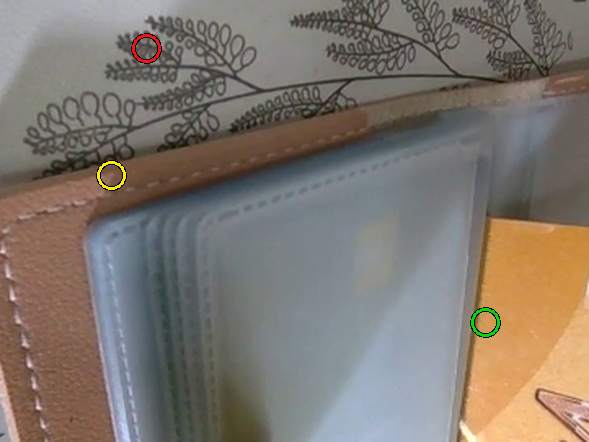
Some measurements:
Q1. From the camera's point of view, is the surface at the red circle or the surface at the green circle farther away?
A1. The surface at the green circle.

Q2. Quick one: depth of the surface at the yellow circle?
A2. Around 7.1 cm.

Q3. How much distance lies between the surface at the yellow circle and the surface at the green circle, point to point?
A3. Around 7.9 cm.

